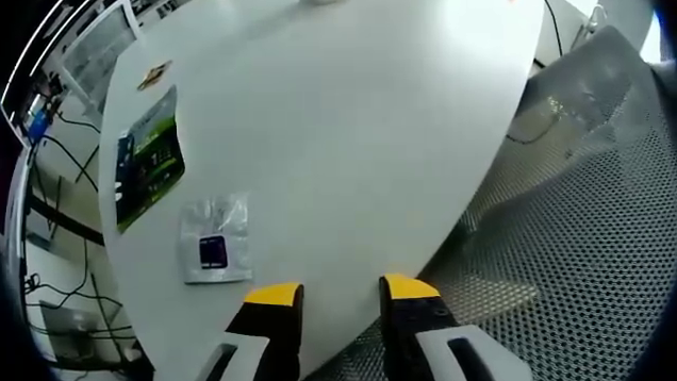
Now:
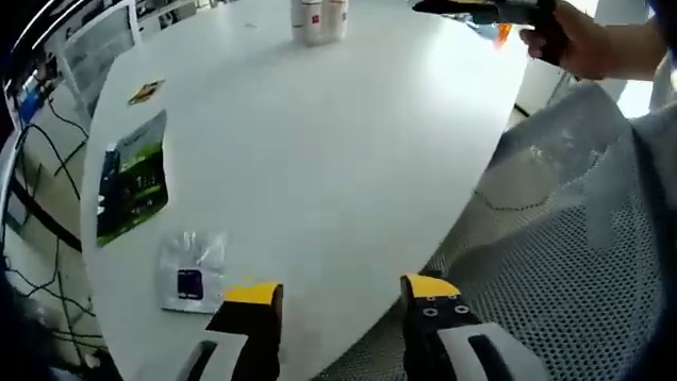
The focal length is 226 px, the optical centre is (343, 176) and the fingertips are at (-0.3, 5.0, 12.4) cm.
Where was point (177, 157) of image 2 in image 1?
[191, 128]
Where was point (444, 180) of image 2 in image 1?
[466, 140]
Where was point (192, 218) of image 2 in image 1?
[210, 183]
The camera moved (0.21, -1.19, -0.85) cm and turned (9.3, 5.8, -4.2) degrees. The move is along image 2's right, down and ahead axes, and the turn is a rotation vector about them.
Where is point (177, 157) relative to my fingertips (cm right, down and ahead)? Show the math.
Match in image 1: (191, 128)
Lens distortion: too large to triangulate
Depth by eye ≈ 18.7 cm
Right of the camera ≈ -17.1 cm
Down from the camera ≈ -2.0 cm
Offset = (right, down, depth) - fingertips = (-17.1, -2.0, 18.7) - (-0.3, 5.0, 12.4) = (-16.8, -7.0, 6.3) cm
Is that point where the fingertips would close? no
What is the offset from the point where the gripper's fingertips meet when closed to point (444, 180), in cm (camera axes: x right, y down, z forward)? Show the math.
Match in image 1: (466, 140)
Lens distortion: too large to triangulate
Depth by eye ≈ 19.7 cm
Right of the camera ≈ 9.5 cm
Down from the camera ≈ 0.3 cm
Offset = (right, down, depth) - fingertips = (9.5, 0.3, 19.7) - (-0.3, 5.0, 12.4) = (9.8, -4.7, 7.3) cm
Is that point where the fingertips would close? no
